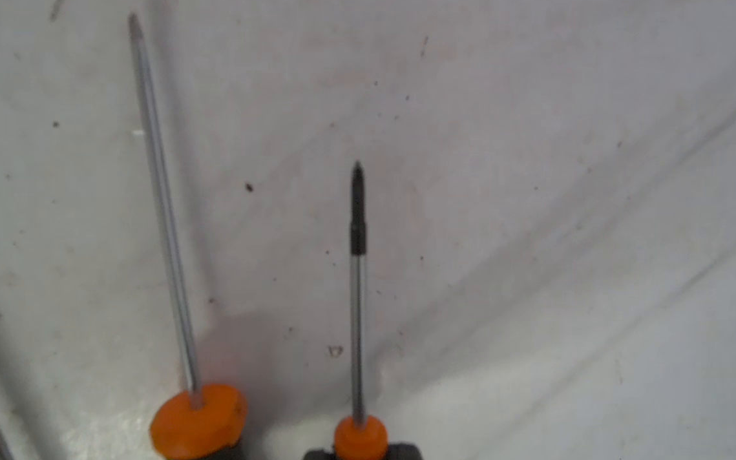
distance camera to the slim screwdriver at (358, 308) = 10.5cm
depth reading for point (375, 232) = 10.2cm
range to point (696, 436) = 13.8cm
the slim screwdriver at (358, 308) to point (375, 232) straight line = 1.8cm
